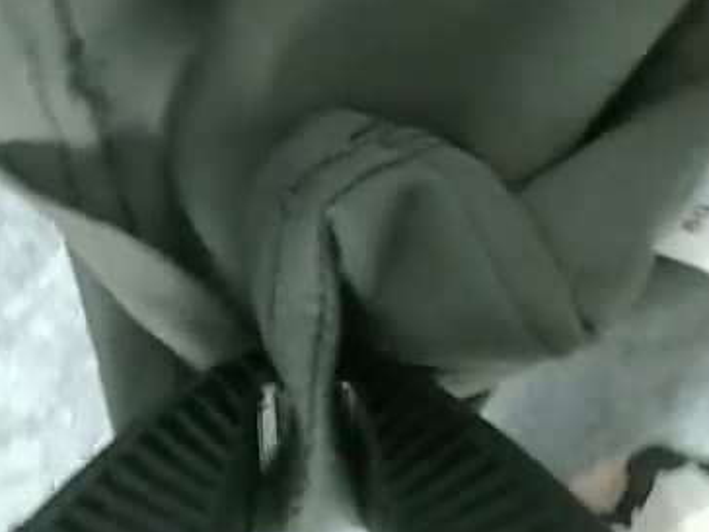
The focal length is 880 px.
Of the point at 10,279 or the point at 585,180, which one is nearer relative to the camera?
the point at 585,180

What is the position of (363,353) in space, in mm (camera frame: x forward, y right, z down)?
(131, 1, 13)

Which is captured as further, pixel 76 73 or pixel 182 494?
pixel 76 73

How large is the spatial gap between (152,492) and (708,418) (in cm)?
16.2

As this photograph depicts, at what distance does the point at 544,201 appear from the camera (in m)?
0.135

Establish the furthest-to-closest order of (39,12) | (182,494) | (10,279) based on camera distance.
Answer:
(10,279) > (39,12) > (182,494)

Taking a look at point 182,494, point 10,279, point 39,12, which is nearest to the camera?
point 182,494

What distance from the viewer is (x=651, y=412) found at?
214 millimetres

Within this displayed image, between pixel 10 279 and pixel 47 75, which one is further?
pixel 10 279

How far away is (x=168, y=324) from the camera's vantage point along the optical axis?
0.134 m

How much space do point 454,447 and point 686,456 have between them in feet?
0.467

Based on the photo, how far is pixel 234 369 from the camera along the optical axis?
123mm

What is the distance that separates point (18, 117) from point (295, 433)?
62 millimetres

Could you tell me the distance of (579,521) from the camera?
9.3cm

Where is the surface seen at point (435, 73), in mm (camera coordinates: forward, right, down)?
(131, 12, -29)

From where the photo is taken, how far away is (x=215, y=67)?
0.130m

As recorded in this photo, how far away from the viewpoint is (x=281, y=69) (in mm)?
128

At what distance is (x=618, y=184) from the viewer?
131 millimetres

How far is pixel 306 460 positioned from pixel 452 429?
24mm

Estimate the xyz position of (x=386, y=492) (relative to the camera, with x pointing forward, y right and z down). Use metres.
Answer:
(0.103, 0.004, 0.026)

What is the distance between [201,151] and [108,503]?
0.058 metres

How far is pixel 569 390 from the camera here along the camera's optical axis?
0.673 feet
